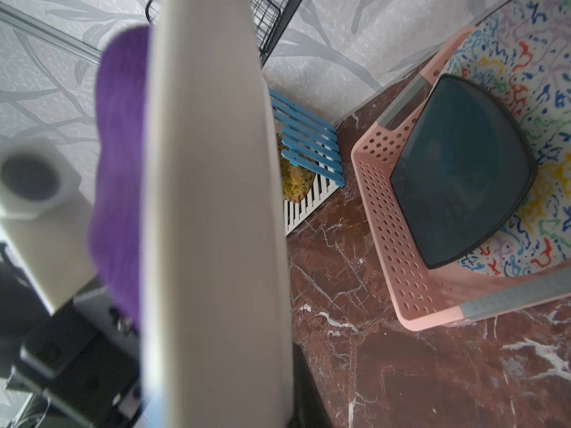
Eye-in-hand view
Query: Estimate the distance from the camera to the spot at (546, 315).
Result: Its depth is about 9.4 inches.
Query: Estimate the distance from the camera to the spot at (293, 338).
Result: Its depth is about 22.5 inches.
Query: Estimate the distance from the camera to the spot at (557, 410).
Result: Its depth is about 8.5 inches.
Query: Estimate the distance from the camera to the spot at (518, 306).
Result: Its depth is about 8.1 inches.
